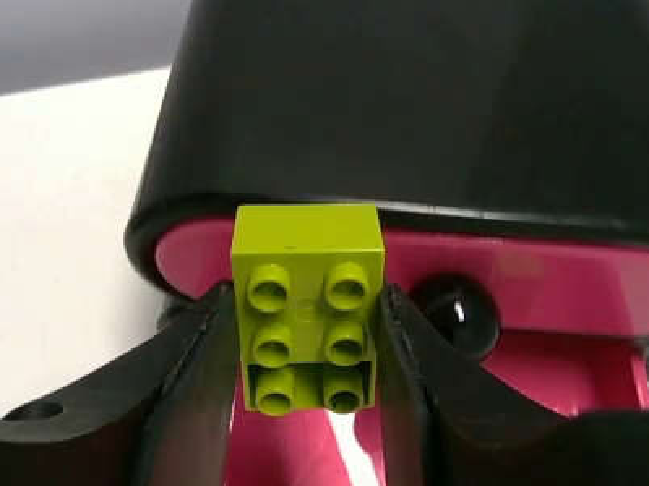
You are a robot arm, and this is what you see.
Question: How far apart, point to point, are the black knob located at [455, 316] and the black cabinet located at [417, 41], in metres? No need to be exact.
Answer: 0.10 m

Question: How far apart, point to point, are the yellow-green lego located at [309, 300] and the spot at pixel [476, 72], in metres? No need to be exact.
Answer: 0.11 m

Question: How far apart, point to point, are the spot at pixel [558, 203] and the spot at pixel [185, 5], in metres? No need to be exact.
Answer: 0.38 m

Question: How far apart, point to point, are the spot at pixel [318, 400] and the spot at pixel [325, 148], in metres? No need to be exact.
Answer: 0.07 m

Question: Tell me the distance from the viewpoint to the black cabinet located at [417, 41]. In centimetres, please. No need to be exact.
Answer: 21 cm

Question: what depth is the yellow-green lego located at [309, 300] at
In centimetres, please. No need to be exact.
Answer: 14 cm

